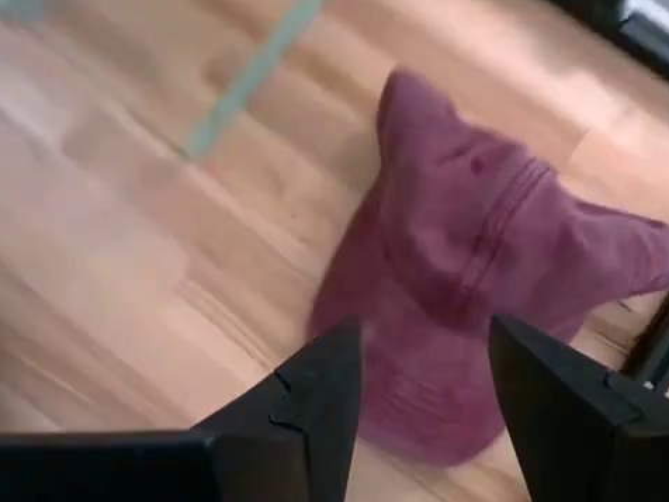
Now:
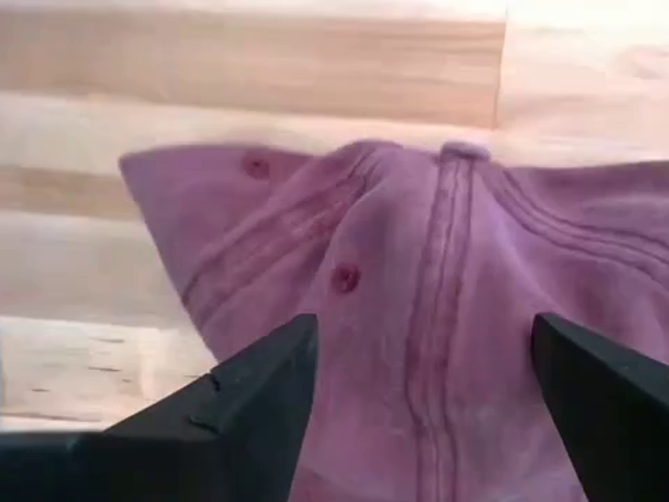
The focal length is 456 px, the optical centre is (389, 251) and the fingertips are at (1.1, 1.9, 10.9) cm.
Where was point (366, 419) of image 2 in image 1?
[448, 237]
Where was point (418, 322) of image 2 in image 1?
[496, 207]
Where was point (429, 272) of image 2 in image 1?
[513, 186]
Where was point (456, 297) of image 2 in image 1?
[517, 208]
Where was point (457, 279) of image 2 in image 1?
[520, 201]
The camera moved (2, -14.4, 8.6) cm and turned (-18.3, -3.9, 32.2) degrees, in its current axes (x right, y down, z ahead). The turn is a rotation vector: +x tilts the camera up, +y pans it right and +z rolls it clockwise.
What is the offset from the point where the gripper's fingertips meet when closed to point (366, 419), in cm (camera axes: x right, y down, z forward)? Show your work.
Match in image 1: (448, 237)
Lens distortion: small
Without the rotation = (448, 237) rotated by (18.3, 3.9, -32.2) degrees = (424, 50)
Shift in y = 50 - 419 = -369 px
Pixels from centre = 50 - 251 = -201 px
Depth = (focal length * move down - pixels from centre * move ahead) / shift = (456 * (-14.4) - (-201) * 8.6) / (-369) = (-6566.4 - (-1728.6)) / (-369) = -4837.8 / (-369) = 13.1 cm
Right of the camera = (x - centre x) * depth / focal length = (366 - 389) * 13.1 / 456 = -0.7 cm
Down from the camera = (y - centre y) * depth / focal length = (419 - 251) * 13.1 / 456 = 4.8 cm
From the fingertips = (right, down, depth) - fingertips = (-0.7, 4.8, 13.1) - (1.1, 1.9, 10.9) = (-1.8, 2.9, 2.2) cm
Between the fingers? no
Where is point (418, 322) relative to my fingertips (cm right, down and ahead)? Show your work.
Match in image 1: (496, 207)
Lens distortion: small
Without the rotation = (496, 207) rotated by (18.3, 3.9, -32.2) degrees = (453, -13)
Shift in y = -13 - 322 = -335 px
Pixels from centre = -13 - 251 = -264 px
Depth = (focal length * move down - pixels from centre * move ahead) / shift = (456 * (-14.4) - (-264) * 8.6) / (-335) = (-6566.4 - (-2270.4)) / (-335) = -4296 / (-335) = 12.8 cm
Right of the camera = (x - centre x) * depth / focal length = (418 - 389) * 12.8 / 456 = 0.8 cm
Down from the camera = (y - centre y) * depth / focal length = (322 - 251) * 12.8 / 456 = 2.0 cm
From the fingertips = (right, down, depth) - fingertips = (0.8, 2.0, 12.8) - (1.1, 1.9, 10.9) = (-0.3, 0.1, 1.9) cm
Between the fingers? no
